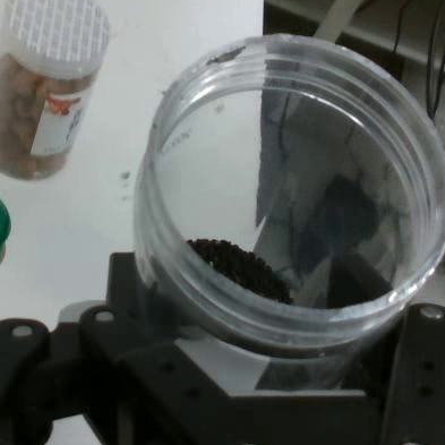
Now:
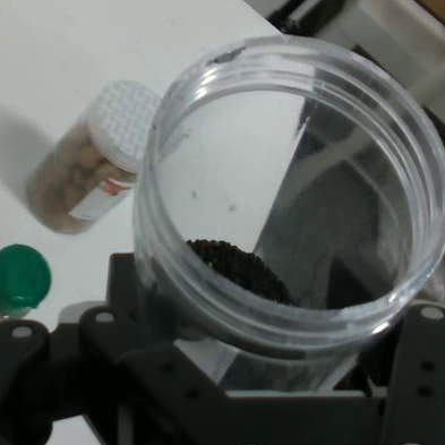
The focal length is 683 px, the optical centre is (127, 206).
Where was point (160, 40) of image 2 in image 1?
out of view
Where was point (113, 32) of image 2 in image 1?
out of view
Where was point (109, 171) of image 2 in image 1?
[47, 87]
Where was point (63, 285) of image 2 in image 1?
[53, 231]
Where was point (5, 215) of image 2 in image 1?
out of view
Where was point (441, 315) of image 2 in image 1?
on the gripper
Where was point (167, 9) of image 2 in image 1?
out of view
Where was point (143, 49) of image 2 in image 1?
out of view
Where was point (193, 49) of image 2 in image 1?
out of view
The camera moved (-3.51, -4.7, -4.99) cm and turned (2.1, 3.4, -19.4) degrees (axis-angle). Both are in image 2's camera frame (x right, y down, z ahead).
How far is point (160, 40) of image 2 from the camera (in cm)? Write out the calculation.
Same point in image 1: out of view, so can't triangulate
Depth by eye ≈ 68.4 cm
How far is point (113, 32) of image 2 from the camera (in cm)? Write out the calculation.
Same point in image 1: out of view, so can't triangulate
Depth by eye ≈ 65.3 cm
